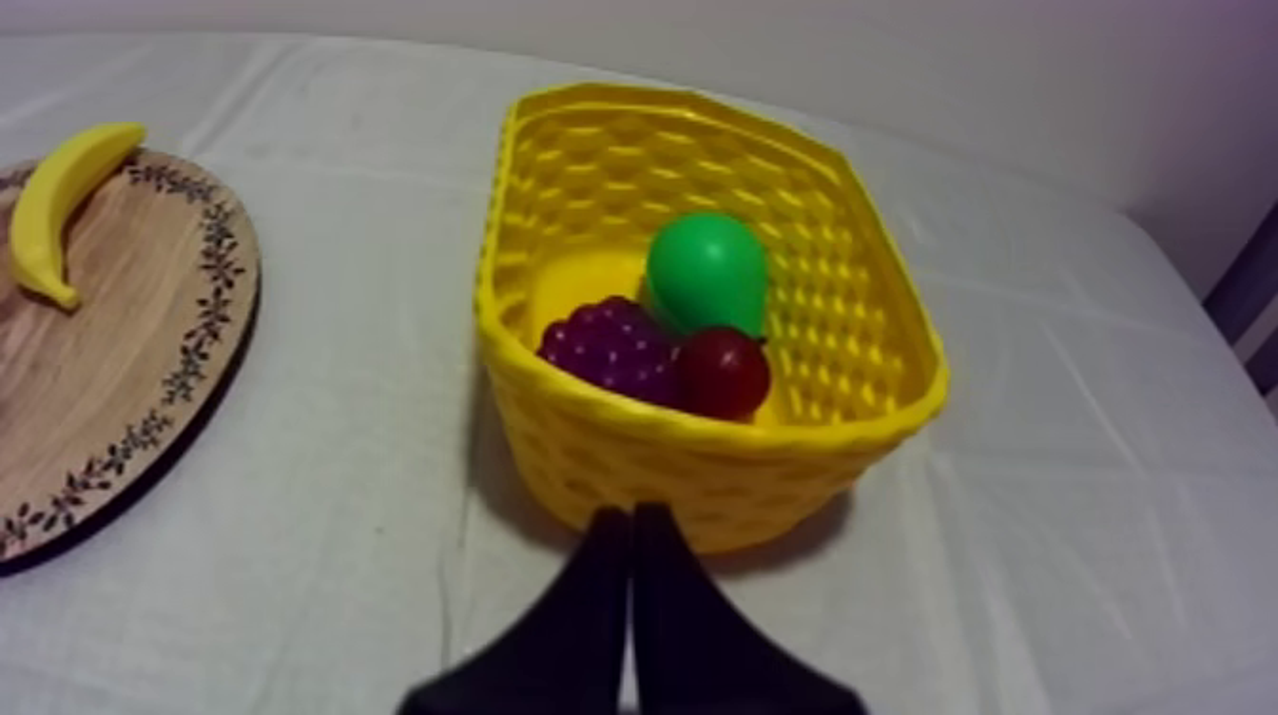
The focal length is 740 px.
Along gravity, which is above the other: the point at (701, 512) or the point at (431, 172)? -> point at (701, 512)
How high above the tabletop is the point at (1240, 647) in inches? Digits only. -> 0.0
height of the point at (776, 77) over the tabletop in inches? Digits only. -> 1.0
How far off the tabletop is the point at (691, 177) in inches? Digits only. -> 2.3
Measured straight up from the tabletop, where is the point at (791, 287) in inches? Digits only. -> 1.3
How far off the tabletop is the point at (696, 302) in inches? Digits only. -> 1.3
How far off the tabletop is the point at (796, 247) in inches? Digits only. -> 1.8
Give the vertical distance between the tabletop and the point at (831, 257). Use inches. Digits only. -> 2.5
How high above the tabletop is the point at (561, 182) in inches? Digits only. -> 2.1
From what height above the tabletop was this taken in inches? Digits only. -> 10.7
